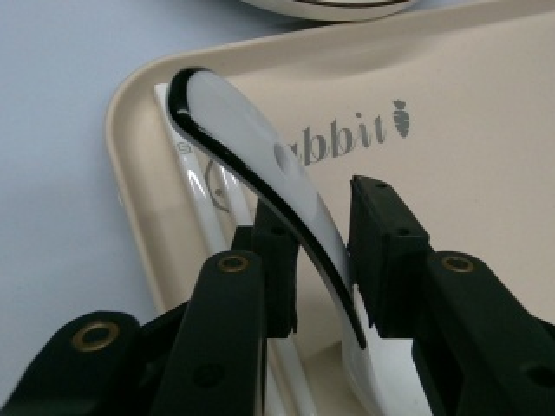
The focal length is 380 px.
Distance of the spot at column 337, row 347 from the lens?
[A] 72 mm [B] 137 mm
[B] 137 mm
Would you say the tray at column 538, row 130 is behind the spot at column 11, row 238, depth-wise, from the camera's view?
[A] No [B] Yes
[B] Yes
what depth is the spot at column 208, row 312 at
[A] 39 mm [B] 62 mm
[B] 62 mm
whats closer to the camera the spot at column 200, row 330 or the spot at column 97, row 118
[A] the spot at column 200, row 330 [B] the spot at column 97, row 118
[A] the spot at column 200, row 330
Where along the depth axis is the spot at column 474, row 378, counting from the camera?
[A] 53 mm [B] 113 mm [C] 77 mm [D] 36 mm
[A] 53 mm
